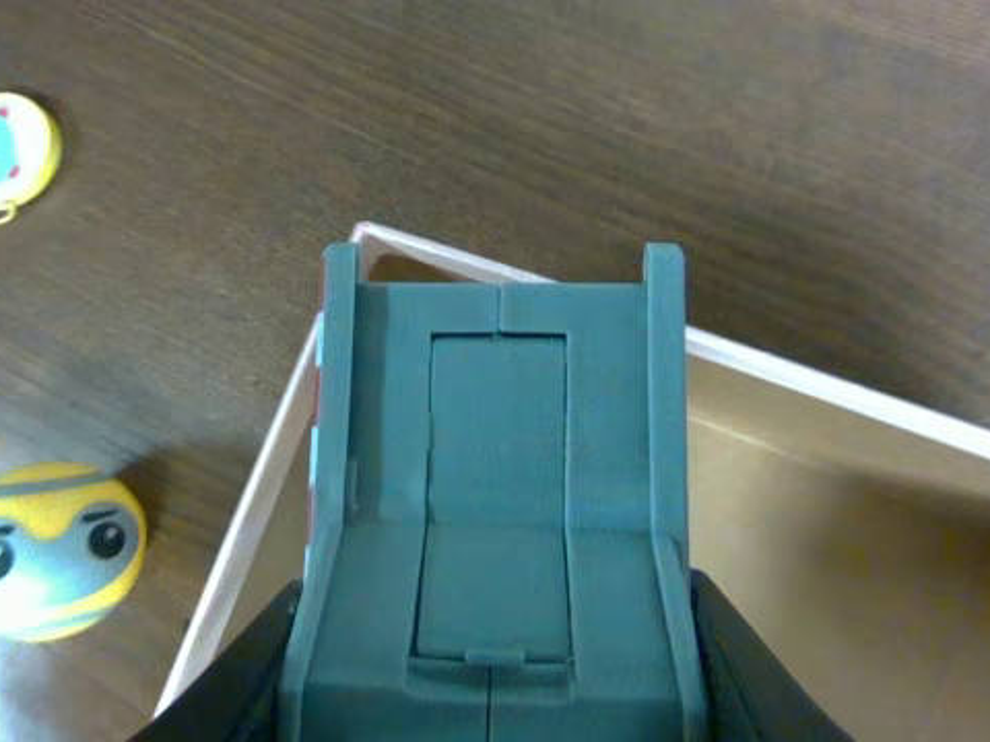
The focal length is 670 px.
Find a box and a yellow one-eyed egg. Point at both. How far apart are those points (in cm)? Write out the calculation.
Box: at (906, 538), depth ~ 20.8 cm
Yellow one-eyed egg: at (44, 547), depth ~ 20.3 cm
Offset in the image plane ~ 26.7 cm
Depth offset = 20.8 - 20.3 = 0.5 cm
Straight-line distance = sqrt(offset in the image plane**2 + depth offset**2) = sqrt(26.7**2 + 0.5**2) = 26.7 cm
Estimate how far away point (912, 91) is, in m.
0.228
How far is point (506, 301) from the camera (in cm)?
8.9
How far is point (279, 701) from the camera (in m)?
0.071
